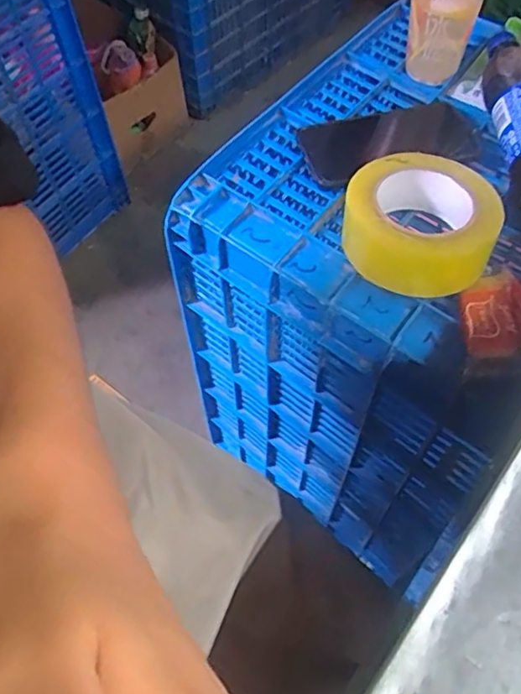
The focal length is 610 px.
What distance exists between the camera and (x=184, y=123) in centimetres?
159.1

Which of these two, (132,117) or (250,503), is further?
(132,117)

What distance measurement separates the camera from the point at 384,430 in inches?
23.00

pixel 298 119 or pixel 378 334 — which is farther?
pixel 298 119

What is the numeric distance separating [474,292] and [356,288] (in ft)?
0.31

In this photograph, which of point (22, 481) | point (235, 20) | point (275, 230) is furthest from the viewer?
point (235, 20)

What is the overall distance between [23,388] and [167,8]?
1412 mm

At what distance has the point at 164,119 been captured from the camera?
149.5 centimetres

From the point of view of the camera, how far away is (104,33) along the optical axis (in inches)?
62.86

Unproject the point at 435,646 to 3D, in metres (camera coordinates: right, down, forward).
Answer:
(0.074, 0.126, 0.269)

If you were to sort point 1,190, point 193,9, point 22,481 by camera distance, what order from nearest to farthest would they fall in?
point 22,481 < point 1,190 < point 193,9

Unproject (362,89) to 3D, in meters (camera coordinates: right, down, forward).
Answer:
(0.112, -0.284, 0.640)

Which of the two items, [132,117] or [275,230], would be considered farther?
[132,117]

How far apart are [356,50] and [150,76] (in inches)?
34.93

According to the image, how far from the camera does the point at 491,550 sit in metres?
0.29

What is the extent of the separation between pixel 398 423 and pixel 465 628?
0.29 m

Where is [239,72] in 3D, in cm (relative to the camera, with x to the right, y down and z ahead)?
(-5.9, -76.6, 162.9)

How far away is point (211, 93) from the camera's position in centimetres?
159.7

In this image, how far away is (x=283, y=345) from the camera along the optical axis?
599 mm

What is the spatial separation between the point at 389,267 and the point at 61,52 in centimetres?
87.6

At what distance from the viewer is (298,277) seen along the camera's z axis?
1.654ft

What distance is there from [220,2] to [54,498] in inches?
59.16

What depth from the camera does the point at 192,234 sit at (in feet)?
1.82
